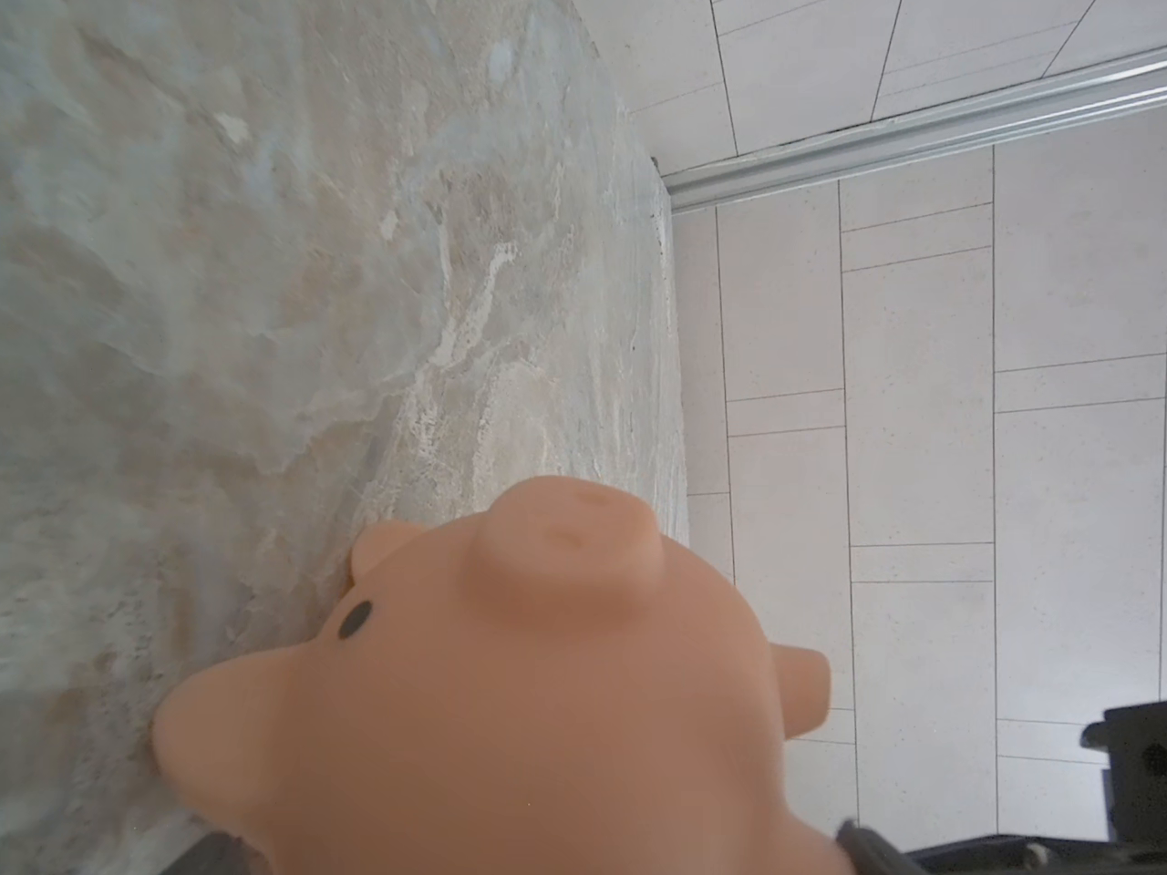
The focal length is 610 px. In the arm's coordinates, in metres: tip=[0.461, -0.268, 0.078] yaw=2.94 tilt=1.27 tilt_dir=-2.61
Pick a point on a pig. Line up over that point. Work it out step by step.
Pig: at (542, 736)
Going straight down, the gripper lands at: (246, 815)
Error right in the picture ≈ -0.022 m, ignoring height (the point only appears right of the landing spot because of the viewpoint)
Error up in the picture ≈ 0.018 m
Picture right, in the arm's axes = (cos(yaw), sin(yaw)) = (cos(2.94), sin(2.94)) = (-0.980, 0.200)
Picture up, in the arm's axes = (-sin(yaw), cos(yaw)) = (-0.200, -0.980)
Move = error right × picture right + error up × picture up = -0.022 × (-0.980, 0.200) + 0.018 × (-0.200, -0.980) = (0.018, -0.022) m
Goal = tip + move = (0.461, -0.268) + (0.018, -0.022) = (0.479, -0.290) m
Length of the move = √(0.018² + (-0.022)²) = 0.028 m
Lined up to begin with (within 0.02 m)? 0.028 ≥ 0.02, so no
